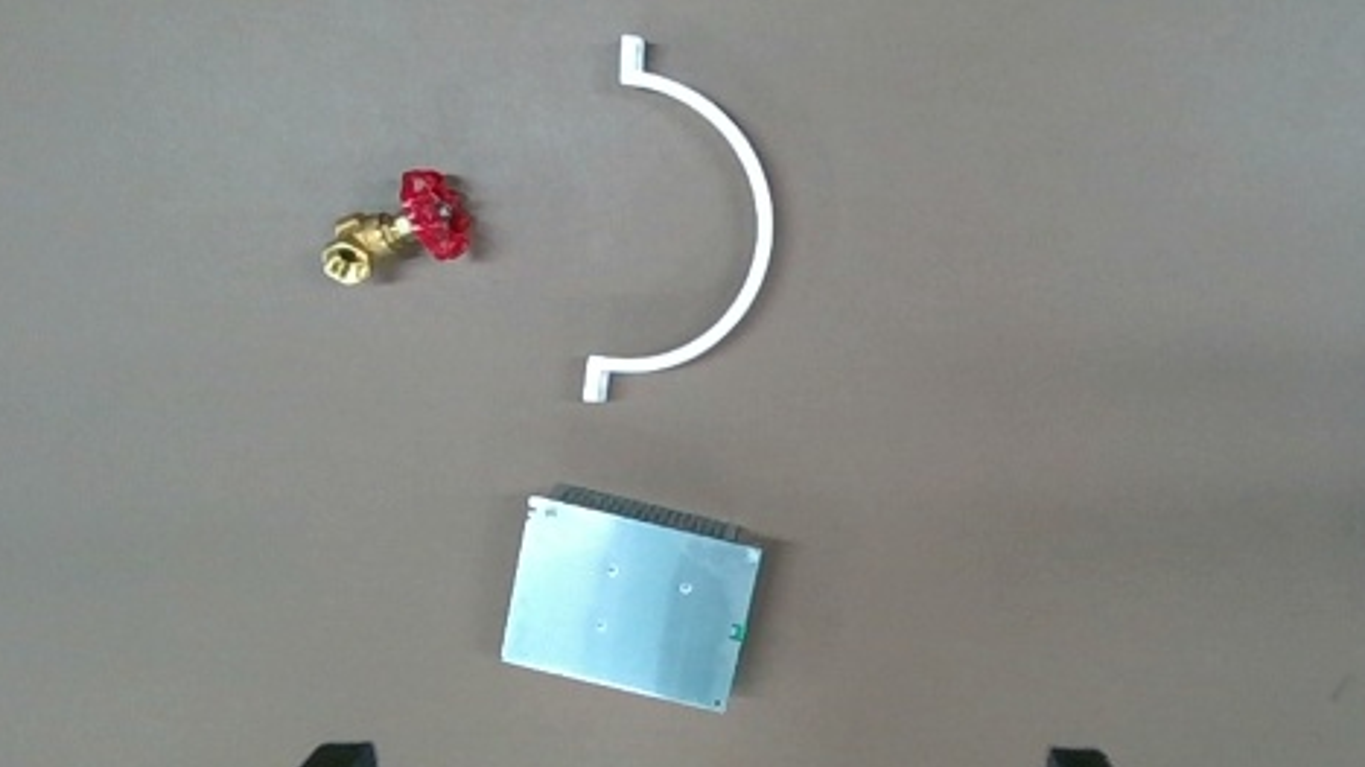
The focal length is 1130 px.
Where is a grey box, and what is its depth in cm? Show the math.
Position in the image: (634, 590)
Endpoints: (516, 569), (746, 622)
Size in pixels = √((746 − 516)² + (622 − 569)²) = 236 px
True size ≈ 13.1 cm
Depth = focal length × true size ÷ size in pixels = 1130 × 13.1 ÷ 236 = 62.7 cm
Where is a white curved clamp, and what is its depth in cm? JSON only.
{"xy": [634, 77], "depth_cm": 59.8}
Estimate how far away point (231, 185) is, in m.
0.64
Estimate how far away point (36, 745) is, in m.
0.69
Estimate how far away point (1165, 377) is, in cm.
62.8
